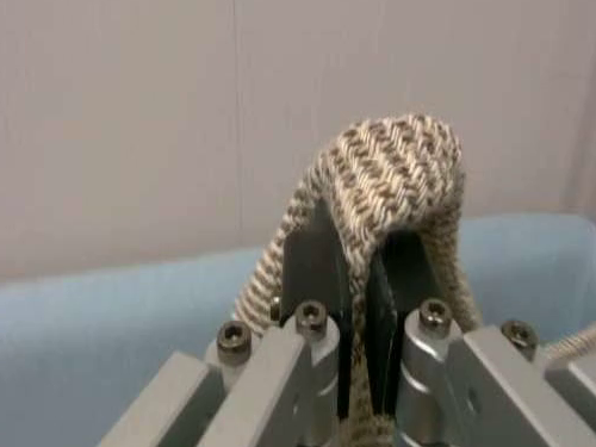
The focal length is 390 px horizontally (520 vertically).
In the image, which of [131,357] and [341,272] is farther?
[131,357]

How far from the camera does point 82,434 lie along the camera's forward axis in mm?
515

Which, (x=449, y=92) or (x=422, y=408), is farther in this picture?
(x=449, y=92)

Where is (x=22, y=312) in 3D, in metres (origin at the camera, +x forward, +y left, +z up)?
(0.500, 0.353, -0.086)

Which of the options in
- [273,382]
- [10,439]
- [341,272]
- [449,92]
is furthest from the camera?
[449,92]

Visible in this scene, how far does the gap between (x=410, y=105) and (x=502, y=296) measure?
28.6cm

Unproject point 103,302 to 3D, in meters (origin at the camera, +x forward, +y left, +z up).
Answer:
(0.521, 0.260, -0.079)

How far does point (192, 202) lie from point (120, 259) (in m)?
0.125

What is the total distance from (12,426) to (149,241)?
241 mm

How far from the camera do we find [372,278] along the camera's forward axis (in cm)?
11.0

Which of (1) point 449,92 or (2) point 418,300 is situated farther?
(1) point 449,92

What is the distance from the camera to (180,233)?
24.12 inches

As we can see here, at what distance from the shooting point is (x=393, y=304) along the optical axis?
0.096 metres

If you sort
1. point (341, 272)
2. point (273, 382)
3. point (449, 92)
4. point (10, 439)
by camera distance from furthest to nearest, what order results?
point (449, 92) > point (10, 439) > point (341, 272) > point (273, 382)

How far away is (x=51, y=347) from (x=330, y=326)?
512mm

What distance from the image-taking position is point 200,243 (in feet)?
2.053

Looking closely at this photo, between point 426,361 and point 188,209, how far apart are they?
56.0 centimetres

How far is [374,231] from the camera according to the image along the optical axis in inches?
4.37

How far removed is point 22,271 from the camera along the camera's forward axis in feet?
1.873

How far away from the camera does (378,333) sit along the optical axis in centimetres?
10.5

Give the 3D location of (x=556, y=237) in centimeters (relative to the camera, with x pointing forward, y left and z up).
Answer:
(67.2, -46.1, -1.9)

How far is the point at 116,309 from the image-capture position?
0.519 meters

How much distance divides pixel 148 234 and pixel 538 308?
658 millimetres
